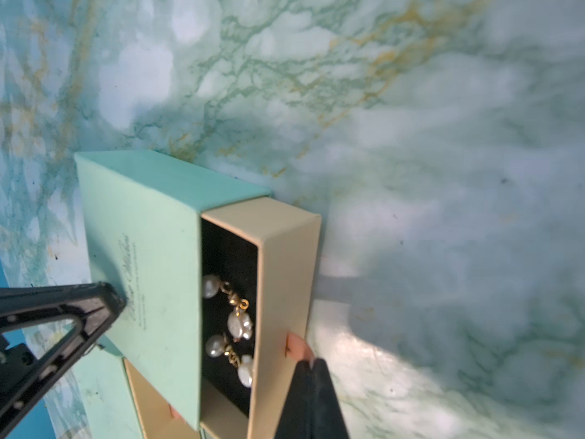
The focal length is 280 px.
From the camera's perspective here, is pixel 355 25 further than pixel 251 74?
No

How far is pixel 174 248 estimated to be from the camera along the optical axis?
98 millimetres

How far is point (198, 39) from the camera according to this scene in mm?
121

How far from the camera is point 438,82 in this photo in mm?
73

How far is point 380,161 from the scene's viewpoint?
86mm

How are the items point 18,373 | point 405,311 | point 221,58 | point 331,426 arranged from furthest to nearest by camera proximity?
1. point 18,373
2. point 221,58
3. point 405,311
4. point 331,426

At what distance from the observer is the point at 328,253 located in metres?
0.103

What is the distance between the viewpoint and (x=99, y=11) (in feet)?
0.529

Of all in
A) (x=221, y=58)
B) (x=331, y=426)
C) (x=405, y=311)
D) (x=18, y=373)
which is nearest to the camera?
(x=331, y=426)

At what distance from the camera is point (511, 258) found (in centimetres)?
7.1

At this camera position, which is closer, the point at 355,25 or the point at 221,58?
the point at 355,25

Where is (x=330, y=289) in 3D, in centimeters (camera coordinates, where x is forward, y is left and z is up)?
(10.6, -1.5, -2.5)

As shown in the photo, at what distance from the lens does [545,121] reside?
2.46 inches

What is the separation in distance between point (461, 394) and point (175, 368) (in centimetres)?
10.4

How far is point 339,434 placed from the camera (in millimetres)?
64

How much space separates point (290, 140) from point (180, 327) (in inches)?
3.04

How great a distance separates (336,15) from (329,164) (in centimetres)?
4.2

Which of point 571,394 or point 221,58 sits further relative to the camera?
point 221,58

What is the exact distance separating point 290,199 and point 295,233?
0.077ft

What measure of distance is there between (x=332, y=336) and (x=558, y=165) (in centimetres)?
8.5

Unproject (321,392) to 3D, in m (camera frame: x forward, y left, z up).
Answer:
(0.076, -0.008, -0.044)

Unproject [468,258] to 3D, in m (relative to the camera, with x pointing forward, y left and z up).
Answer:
(0.077, -0.050, -0.010)

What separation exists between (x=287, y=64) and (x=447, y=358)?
105 mm
